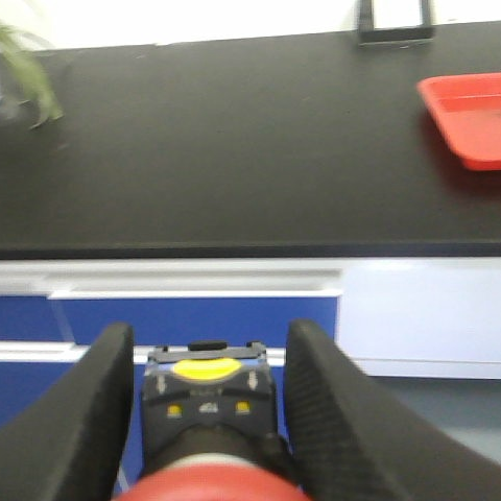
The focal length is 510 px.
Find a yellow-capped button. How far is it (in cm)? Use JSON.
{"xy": [214, 370], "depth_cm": 12.0}
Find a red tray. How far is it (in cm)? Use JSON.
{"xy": [497, 119], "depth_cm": 76.7}
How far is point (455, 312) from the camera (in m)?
0.997
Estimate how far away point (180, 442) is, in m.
0.101
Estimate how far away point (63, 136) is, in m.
0.875
